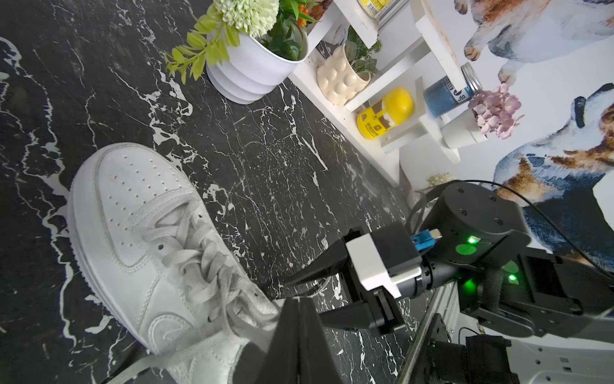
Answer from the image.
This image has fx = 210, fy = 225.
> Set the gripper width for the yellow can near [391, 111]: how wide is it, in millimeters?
About 67 millimeters.
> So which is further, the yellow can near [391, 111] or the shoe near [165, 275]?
The yellow can.
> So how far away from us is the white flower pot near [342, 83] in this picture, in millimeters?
About 452 millimeters.
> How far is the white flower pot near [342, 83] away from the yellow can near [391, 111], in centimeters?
About 12.5 centimeters.
